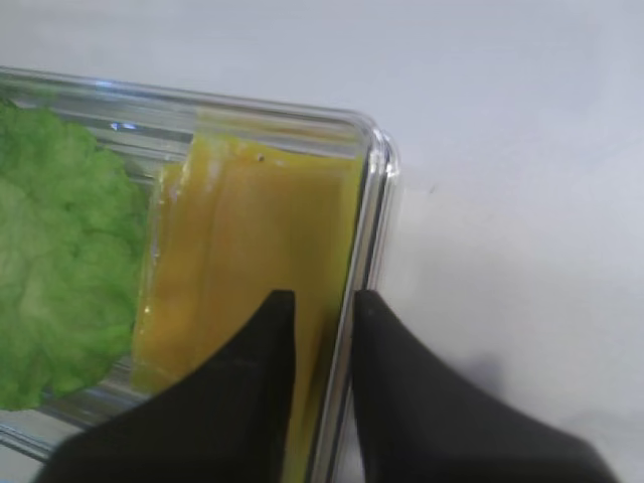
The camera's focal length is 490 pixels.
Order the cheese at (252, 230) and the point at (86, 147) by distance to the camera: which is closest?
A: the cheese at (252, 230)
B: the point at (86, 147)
A

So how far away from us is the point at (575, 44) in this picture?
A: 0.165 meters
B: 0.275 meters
A

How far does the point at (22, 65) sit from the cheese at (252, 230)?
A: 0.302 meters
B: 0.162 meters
B

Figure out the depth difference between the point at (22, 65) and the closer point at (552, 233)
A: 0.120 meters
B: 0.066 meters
B

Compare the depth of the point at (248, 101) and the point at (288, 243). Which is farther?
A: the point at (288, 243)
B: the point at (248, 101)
B

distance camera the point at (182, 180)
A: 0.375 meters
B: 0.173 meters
B

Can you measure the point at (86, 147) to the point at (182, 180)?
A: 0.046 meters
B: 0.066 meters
A

